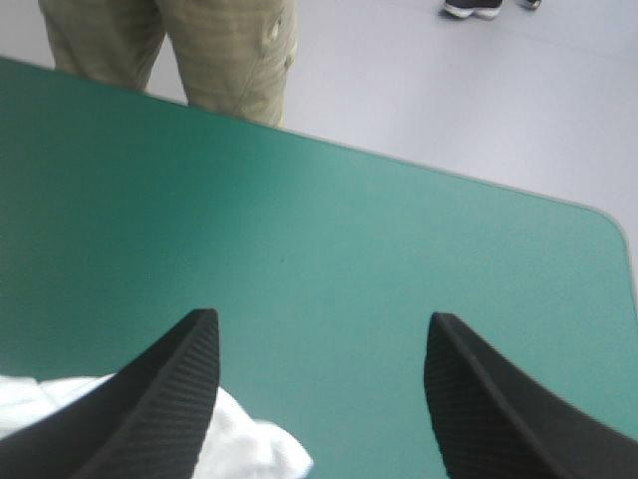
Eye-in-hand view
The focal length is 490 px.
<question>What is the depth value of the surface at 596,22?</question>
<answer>205.9 centimeters</answer>
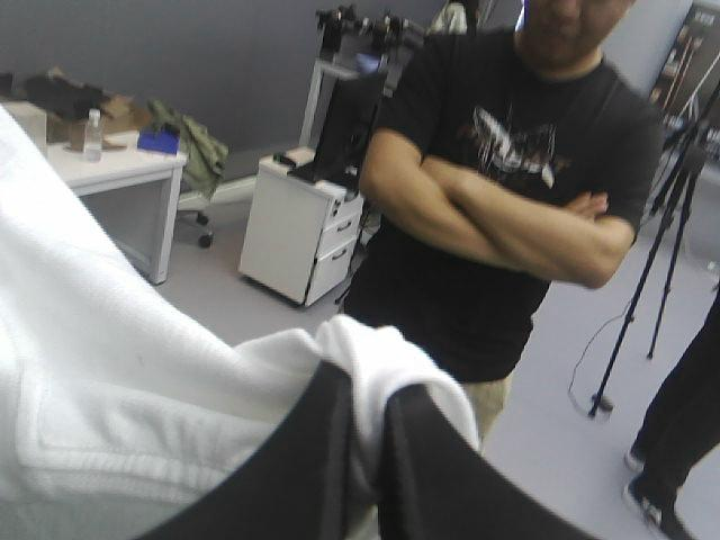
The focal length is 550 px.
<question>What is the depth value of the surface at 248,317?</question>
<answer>249.7 centimeters</answer>
